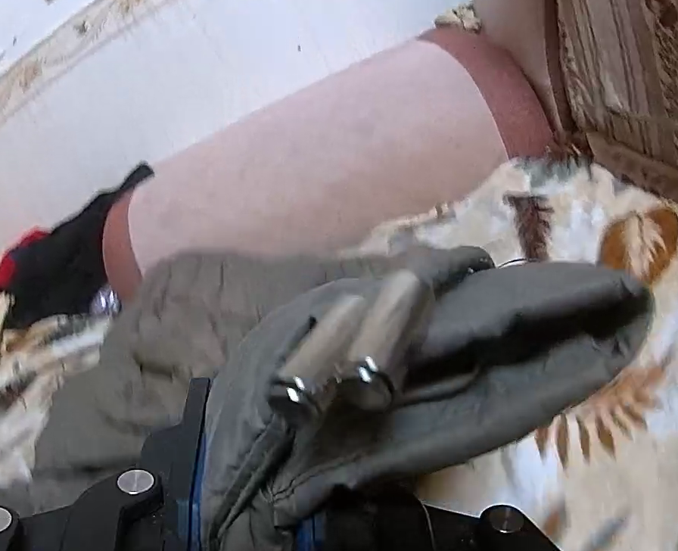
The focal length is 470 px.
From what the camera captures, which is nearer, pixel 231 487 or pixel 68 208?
pixel 231 487

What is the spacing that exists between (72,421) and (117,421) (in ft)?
0.30

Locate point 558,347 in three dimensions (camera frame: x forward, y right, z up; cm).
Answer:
(9.2, 4.8, -1.5)

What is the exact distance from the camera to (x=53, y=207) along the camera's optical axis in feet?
3.14

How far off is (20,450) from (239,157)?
57.0 cm

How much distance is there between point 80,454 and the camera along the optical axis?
0.41m

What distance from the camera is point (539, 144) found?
666 millimetres

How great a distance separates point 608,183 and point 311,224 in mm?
432

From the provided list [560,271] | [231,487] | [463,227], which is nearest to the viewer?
[231,487]

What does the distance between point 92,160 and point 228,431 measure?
1.02 m

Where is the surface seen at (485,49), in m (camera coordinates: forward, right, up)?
(0.696, 0.263, 0.372)

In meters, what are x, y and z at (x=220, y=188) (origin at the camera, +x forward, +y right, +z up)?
(0.713, -0.185, 0.138)

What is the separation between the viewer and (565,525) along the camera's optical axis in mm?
245

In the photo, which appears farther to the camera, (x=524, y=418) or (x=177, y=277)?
(x=177, y=277)

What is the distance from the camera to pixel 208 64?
0.85 metres

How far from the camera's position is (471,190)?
687 mm

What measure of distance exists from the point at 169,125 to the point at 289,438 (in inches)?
37.46

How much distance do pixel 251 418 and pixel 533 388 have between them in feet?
0.19

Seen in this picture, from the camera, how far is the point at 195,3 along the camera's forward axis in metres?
0.79

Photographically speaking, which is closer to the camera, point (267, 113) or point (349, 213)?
point (349, 213)

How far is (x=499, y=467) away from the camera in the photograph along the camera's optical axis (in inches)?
11.20

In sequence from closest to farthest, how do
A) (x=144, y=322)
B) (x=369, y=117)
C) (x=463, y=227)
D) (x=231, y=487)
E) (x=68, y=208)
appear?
(x=231, y=487)
(x=144, y=322)
(x=463, y=227)
(x=369, y=117)
(x=68, y=208)

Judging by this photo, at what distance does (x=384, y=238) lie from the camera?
676 millimetres
